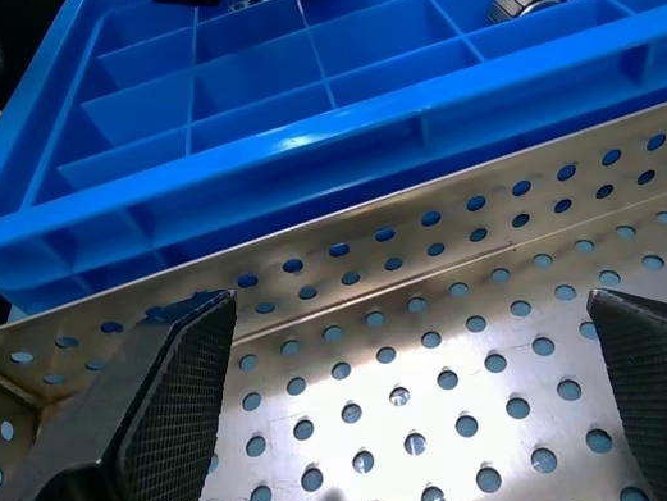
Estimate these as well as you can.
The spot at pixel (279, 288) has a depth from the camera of 16.5 cm.
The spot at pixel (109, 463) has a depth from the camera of 5.6 cm.
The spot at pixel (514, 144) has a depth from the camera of 15.7 cm.
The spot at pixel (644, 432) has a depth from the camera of 8.1 cm.
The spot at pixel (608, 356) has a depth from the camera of 9.3 cm.
